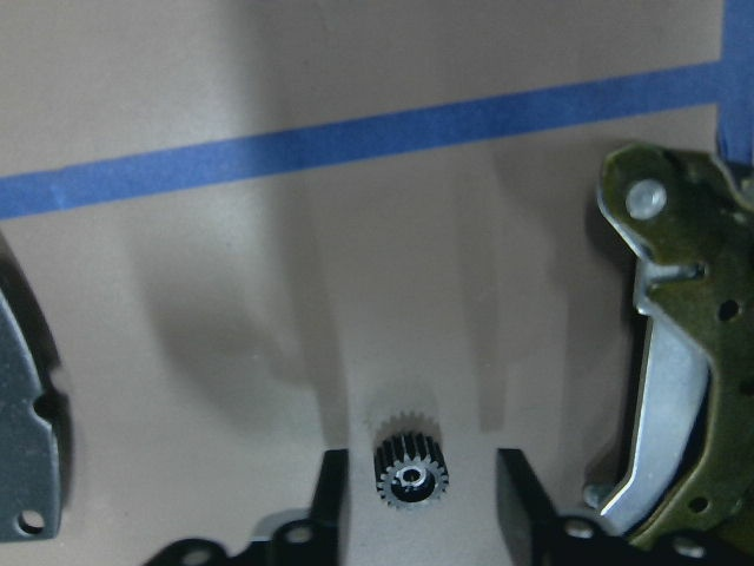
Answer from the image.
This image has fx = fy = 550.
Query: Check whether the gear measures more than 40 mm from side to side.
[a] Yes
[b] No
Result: b
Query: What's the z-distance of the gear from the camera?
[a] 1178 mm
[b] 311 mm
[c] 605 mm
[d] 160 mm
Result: d
